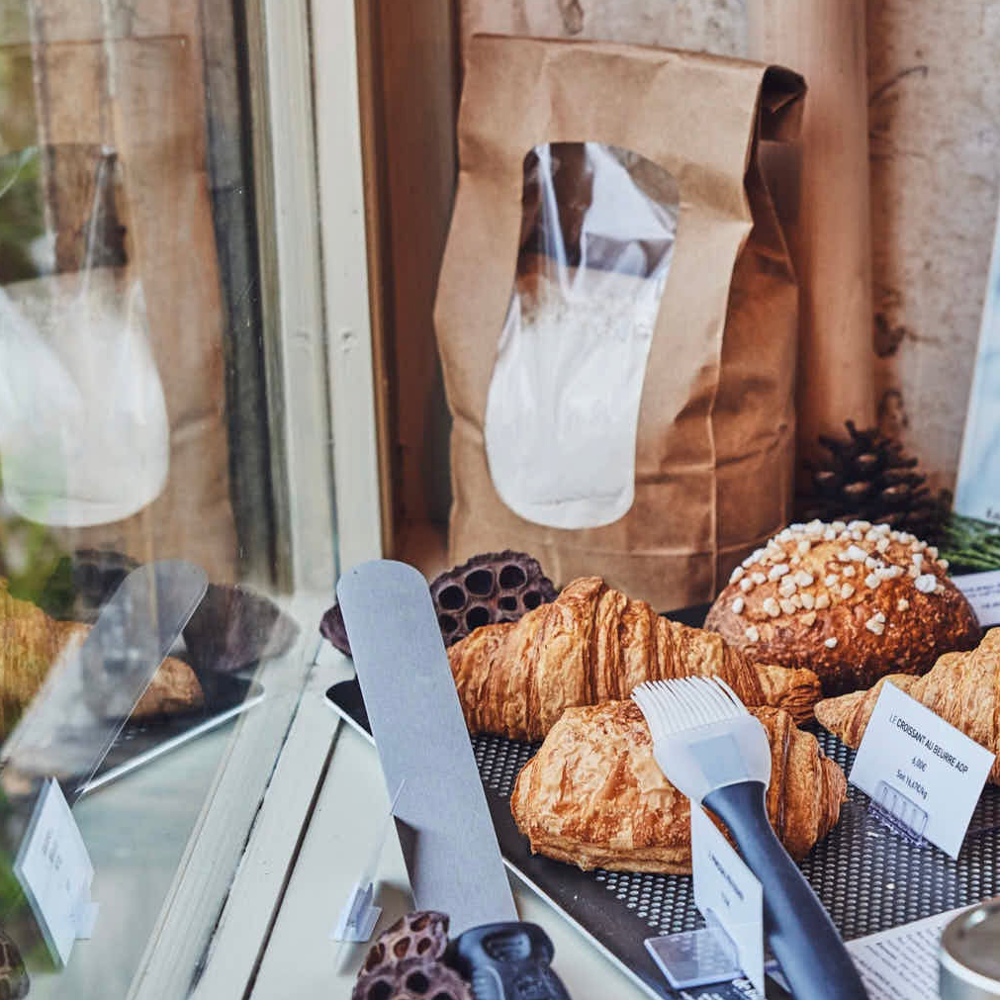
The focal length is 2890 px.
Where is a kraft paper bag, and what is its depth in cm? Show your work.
Position in the image: (620, 309)
Edges: (615, 46), (625, 590)
Span in pixels = √((625 − 615)² + (590 − 46)²) = 544 px
Real span ≈ 23.7 cm
Depth = focal length × real span / span in pixels = 2890 × 23.7 / 544 = 125.9 cm
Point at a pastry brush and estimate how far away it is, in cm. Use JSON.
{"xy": [793, 907], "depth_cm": 88.3}
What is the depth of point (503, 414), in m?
1.271
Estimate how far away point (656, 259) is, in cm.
125.8
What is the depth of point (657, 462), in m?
1.237
